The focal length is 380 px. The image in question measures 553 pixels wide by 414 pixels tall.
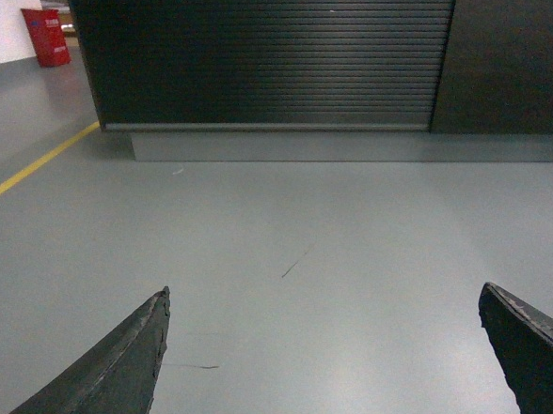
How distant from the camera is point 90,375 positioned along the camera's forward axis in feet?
0.23

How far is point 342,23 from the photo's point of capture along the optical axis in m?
1.35

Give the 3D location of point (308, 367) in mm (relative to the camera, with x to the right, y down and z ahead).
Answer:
(67, 332, 767)

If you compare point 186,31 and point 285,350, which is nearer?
point 285,350

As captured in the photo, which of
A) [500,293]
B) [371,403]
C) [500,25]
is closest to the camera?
[500,293]

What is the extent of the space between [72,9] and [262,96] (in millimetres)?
708

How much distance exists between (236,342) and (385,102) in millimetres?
1084

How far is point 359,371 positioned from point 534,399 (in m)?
0.75

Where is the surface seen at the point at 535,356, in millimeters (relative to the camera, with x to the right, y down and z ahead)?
(55, 32, 77)

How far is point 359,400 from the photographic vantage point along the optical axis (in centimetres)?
70.2

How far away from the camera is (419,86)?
1.43 m

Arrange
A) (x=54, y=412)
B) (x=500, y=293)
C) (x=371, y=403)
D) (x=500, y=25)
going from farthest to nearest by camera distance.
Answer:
(x=500, y=25) > (x=371, y=403) > (x=500, y=293) > (x=54, y=412)

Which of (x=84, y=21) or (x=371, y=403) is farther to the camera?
(x=84, y=21)

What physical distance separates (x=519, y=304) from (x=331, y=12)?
144.7 cm

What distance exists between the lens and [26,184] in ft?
5.04

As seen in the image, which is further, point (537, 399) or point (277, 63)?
point (277, 63)

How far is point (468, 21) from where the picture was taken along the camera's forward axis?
4.274 ft

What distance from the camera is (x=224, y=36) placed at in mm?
1392

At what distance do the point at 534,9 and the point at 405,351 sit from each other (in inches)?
49.25

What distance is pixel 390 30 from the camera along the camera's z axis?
1.35 meters

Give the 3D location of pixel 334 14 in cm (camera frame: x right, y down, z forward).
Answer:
(20.5, -68.2, 133.8)

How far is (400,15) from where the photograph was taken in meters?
1.32

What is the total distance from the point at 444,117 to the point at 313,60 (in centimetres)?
55.8
